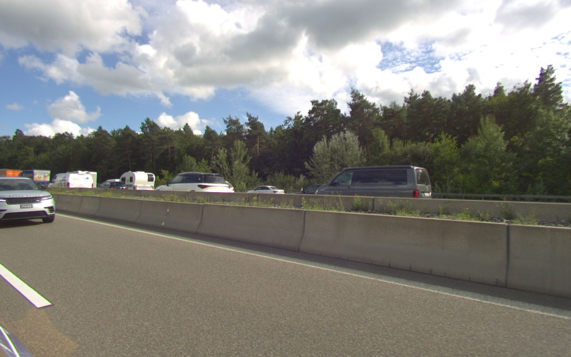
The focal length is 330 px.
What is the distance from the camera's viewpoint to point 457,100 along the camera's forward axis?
173 ft

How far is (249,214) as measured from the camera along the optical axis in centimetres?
800

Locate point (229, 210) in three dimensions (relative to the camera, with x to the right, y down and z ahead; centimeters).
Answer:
(-143, 80, 837)

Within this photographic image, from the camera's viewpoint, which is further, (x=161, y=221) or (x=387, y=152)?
(x=387, y=152)

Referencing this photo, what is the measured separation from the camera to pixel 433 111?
51.4 meters

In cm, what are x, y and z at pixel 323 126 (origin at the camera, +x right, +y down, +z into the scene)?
(740, -1000, 6521)

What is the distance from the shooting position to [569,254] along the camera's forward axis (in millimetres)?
4328

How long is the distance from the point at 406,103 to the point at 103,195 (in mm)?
67535

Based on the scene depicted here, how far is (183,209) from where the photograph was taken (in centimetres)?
970

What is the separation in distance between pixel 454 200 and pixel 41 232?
10.9 metres

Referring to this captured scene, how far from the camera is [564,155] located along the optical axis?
25.6 meters

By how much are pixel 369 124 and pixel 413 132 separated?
7.88 metres

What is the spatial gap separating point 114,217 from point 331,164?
29.2 metres

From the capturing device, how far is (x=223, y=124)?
3074 inches

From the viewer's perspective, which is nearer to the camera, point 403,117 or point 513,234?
point 513,234

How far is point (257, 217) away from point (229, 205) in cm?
134

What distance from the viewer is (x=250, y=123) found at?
74.5 meters

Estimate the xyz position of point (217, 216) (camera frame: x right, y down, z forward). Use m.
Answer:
(-1.80, 0.99, 8.67)

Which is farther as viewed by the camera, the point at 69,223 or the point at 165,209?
the point at 69,223

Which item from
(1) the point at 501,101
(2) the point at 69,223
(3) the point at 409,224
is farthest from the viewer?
(1) the point at 501,101

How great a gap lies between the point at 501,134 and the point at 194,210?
30539 mm

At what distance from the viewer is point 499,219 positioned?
5531mm

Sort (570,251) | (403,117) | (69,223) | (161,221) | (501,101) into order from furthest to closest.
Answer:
(403,117), (501,101), (69,223), (161,221), (570,251)
